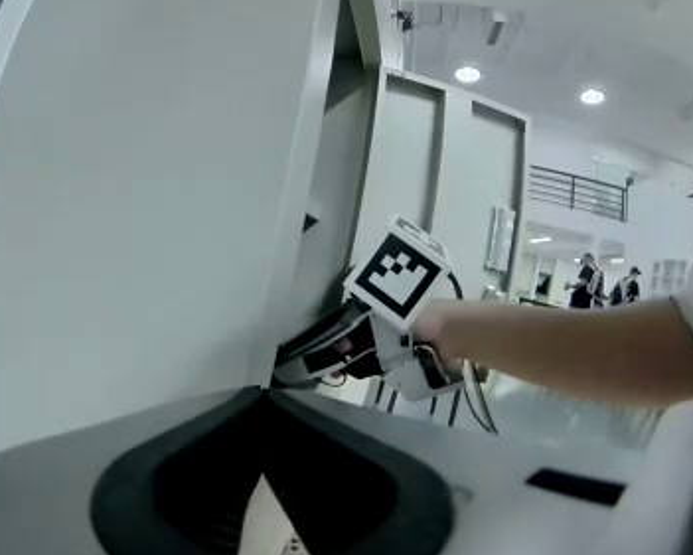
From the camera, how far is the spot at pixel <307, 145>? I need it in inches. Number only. 4.7
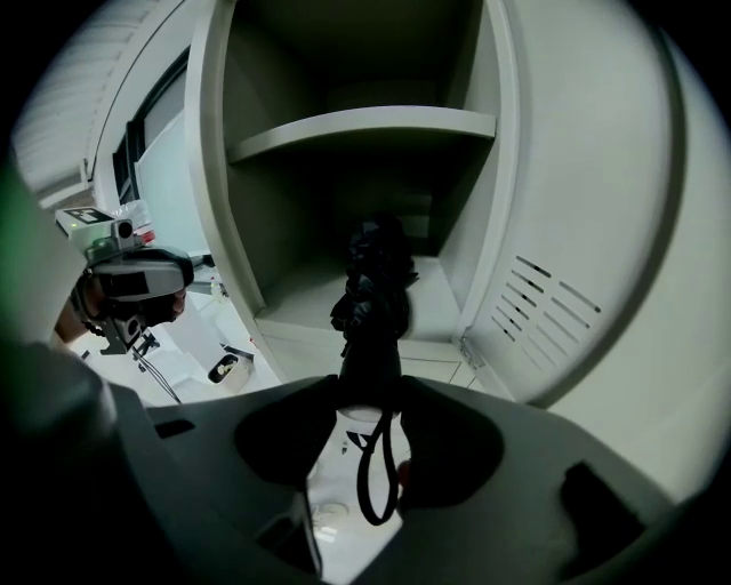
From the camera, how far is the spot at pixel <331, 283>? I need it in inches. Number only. 10.7
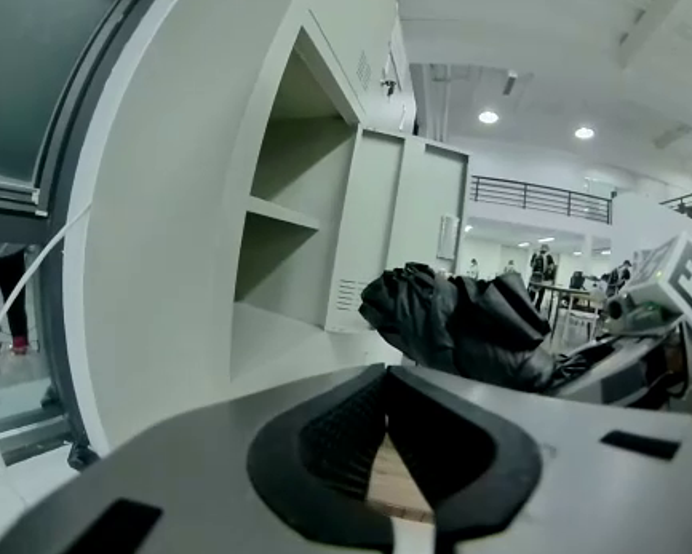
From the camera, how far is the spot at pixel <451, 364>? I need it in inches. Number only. 7.0
